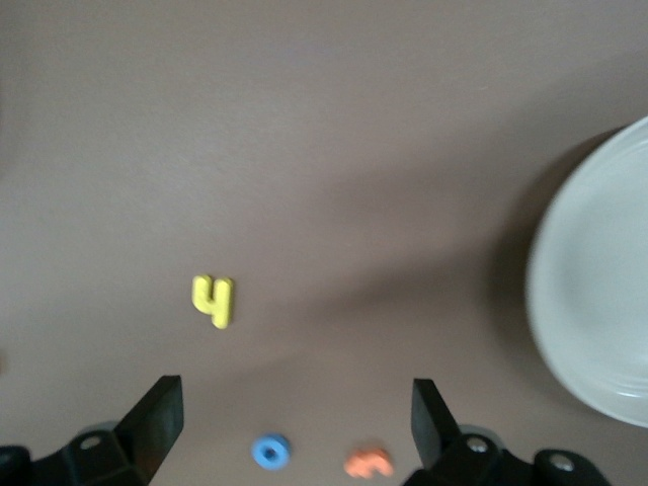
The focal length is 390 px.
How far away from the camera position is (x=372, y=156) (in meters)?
0.24

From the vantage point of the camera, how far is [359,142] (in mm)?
241

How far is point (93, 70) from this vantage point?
24.3 cm

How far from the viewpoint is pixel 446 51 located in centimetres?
22.7

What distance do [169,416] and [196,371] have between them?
0.15 m

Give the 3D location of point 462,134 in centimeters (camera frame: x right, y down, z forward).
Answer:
(8.2, -6.7, 23.6)

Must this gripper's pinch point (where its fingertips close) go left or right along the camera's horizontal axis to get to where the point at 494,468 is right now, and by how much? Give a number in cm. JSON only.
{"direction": "right", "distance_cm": 5.2}

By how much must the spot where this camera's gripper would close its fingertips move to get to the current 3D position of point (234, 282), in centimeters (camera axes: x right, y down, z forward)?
(-5.2, -3.4, 10.2)

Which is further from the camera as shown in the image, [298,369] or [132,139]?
[298,369]

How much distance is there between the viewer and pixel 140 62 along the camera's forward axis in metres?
0.24

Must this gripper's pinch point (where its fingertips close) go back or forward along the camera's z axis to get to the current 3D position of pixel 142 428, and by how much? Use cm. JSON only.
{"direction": "back", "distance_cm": 4.7}

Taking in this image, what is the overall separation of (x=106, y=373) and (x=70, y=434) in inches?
2.56

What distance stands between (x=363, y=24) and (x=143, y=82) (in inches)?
5.50

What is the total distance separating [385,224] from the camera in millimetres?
250

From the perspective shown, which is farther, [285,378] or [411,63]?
[285,378]

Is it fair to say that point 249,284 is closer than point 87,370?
Yes

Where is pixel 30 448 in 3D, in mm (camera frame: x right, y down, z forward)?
(-232, 160, 305)

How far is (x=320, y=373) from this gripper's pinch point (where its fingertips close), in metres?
0.12

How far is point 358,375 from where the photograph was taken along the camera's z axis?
27.4cm

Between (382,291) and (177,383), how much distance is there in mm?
148

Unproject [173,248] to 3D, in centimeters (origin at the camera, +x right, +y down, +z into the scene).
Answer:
(-10.3, 0.3, 26.4)

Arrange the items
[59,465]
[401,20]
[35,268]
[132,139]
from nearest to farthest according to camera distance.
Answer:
[59,465] < [401,20] < [132,139] < [35,268]

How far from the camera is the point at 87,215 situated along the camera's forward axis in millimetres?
263

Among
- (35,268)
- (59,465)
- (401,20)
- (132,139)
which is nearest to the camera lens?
(59,465)

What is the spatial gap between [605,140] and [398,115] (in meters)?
0.12

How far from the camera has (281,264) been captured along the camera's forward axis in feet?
0.85

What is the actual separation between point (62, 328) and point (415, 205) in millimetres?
265
